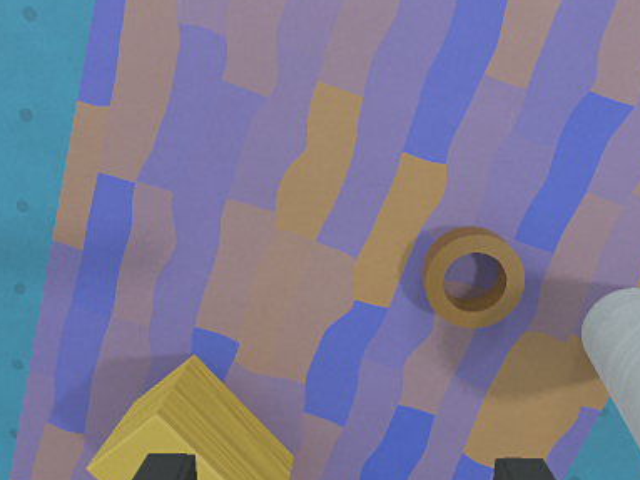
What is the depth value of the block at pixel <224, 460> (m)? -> Around 0.285 m.
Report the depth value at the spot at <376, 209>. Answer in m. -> Around 0.300 m.
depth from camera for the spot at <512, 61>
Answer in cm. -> Around 27.7 cm.
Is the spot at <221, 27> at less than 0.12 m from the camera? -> No.
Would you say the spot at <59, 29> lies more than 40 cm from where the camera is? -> No.
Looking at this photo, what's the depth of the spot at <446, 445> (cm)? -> Around 33.3 cm.
